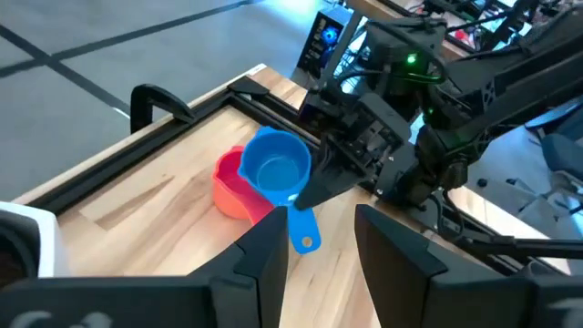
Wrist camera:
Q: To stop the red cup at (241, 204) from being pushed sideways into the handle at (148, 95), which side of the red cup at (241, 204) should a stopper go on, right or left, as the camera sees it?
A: left
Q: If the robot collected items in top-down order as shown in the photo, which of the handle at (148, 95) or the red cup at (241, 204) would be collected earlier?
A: the handle
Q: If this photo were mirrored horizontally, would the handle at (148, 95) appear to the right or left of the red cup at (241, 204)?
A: right
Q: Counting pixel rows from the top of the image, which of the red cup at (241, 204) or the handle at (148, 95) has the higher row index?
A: the red cup
